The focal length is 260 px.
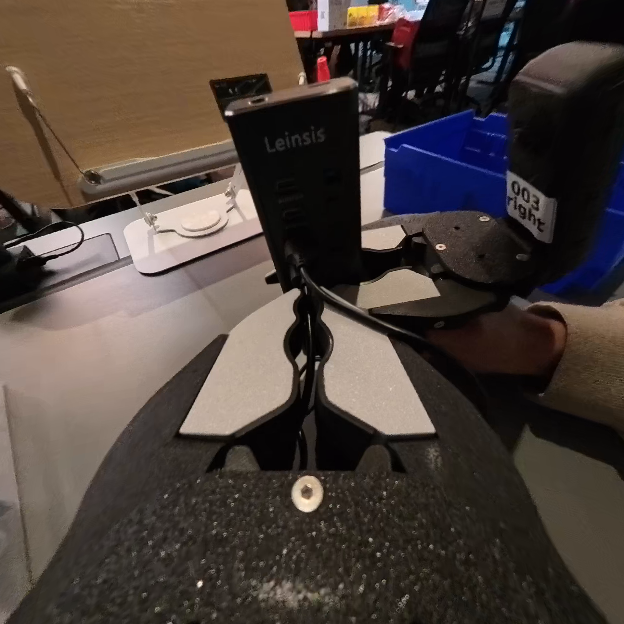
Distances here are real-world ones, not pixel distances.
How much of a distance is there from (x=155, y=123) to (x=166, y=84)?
0.04m

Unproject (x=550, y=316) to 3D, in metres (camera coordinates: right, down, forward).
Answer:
(0.189, 0.004, 0.208)

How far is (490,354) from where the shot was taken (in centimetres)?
18.8

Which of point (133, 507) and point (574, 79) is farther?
point (574, 79)

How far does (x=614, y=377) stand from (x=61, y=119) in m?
0.48

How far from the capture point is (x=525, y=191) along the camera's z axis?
5.50 inches

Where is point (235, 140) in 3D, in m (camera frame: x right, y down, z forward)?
(-0.029, -0.066, 0.100)

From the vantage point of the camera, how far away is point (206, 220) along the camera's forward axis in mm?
418

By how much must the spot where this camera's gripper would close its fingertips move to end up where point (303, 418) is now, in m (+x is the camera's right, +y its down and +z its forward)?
(-0.006, 0.096, 0.069)

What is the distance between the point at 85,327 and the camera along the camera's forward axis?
30.0cm

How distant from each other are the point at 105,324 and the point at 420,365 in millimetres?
348

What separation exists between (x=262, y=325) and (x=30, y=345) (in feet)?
1.13

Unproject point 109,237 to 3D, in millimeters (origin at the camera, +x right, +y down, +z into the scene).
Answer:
(-328, -122, 425)

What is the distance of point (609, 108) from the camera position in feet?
0.31

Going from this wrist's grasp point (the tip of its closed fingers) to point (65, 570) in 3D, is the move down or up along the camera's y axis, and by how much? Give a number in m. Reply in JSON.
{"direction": "down", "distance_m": 0.053}

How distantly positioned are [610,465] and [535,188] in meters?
0.21

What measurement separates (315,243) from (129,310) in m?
0.29

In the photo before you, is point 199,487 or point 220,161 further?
point 220,161

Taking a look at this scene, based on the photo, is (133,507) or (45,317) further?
(45,317)

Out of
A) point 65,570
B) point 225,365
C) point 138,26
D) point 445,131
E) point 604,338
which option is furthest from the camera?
point 445,131

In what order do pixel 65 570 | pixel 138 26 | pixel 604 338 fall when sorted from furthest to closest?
pixel 138 26 > pixel 604 338 > pixel 65 570

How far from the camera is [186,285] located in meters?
0.34

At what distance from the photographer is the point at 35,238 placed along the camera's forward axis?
0.43 m

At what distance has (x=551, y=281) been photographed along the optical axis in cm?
16.2

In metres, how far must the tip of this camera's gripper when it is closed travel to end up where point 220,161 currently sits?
0.24

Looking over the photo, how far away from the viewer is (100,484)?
0.177 feet

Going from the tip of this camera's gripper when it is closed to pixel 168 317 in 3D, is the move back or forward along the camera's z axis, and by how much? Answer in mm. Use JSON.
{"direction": "forward", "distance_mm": 160}
